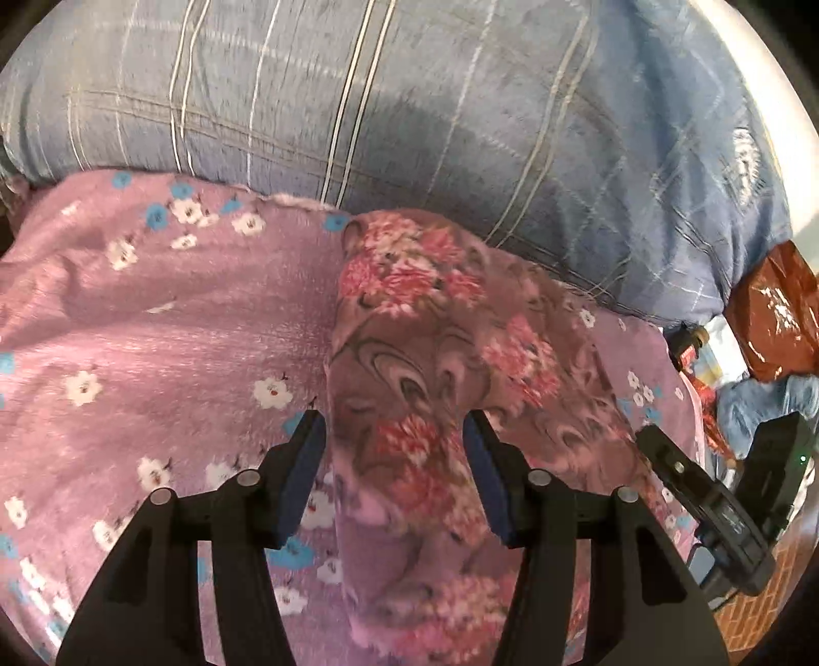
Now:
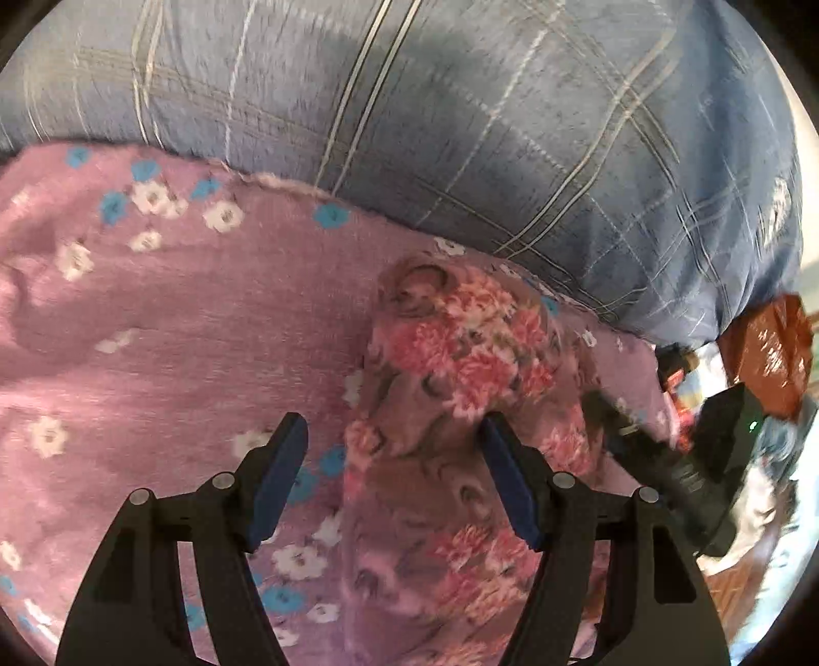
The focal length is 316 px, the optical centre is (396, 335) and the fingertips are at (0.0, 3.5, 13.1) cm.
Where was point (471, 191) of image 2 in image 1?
[449, 190]
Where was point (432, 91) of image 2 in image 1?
[403, 110]
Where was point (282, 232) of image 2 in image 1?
[297, 235]
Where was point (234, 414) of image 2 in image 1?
[256, 365]
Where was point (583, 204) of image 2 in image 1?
[548, 185]
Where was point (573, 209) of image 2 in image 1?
[540, 192]
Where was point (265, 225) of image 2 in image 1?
[283, 230]
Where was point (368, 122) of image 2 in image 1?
[357, 141]
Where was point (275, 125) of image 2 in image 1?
[286, 150]
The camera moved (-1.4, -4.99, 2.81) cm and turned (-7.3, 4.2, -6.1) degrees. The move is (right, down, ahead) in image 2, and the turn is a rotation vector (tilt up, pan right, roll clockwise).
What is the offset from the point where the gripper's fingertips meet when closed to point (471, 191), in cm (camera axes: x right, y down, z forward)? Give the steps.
Match in image 1: (449, 190)
Lens distortion: small
Without the rotation = (449, 190) rotated by (7.3, -4.2, 6.1) degrees = (446, 146)
Shift in y = 146 - 191 = -45 px
Pixels from centre = 146 - 335 = -189 px
Depth = (focal length · move down - pixels from centre · move ahead) / shift = (316 · (-4.99) - (-189) · 2.81) / (-45) = (-1576.84 - (-531.09)) / (-45) = -1045.75 / (-45) = 23.2 cm
Right of the camera ≈ 6.1 cm
Down from the camera ≈ -11.6 cm
Offset = (right, down, depth) - fingertips = (6.1, -11.6, 23.2) - (0.0, 3.5, 13.1) = (6.1, -15.1, 10.1) cm
Between the fingers? no
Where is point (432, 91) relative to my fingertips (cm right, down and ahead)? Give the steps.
Match in image 1: (403, 110)
Lens distortion: large, but it mostly cancels out here
Without the rotation = (403, 110) rotated by (7.3, -4.2, 6.1) degrees = (408, 45)
Shift in y = 45 - 91 = -46 px
Pixels from centre = 45 - 335 = -290 px
Depth = (focal length · move down - pixels from centre · move ahead) / shift = (316 · (-4.99) - (-290) · 2.81) / (-46) = (-1576.84 - (-814.9)) / (-46) = -761.94 / (-46) = 16.6 cm
Right of the camera ≈ 2.5 cm
Down from the camera ≈ -16.6 cm
Offset = (right, down, depth) - fingertips = (2.5, -16.6, 16.6) - (0.0, 3.5, 13.1) = (2.5, -20.1, 3.5) cm
Between the fingers? no
